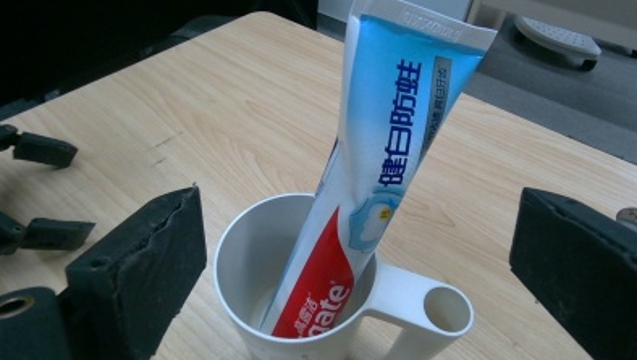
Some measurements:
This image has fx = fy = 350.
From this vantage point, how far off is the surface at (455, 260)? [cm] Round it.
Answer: 27 centimetres
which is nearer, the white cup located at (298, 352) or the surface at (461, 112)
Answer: the white cup located at (298, 352)
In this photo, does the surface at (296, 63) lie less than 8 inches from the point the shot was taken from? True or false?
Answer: false
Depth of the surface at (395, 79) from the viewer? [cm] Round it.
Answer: 12 centimetres
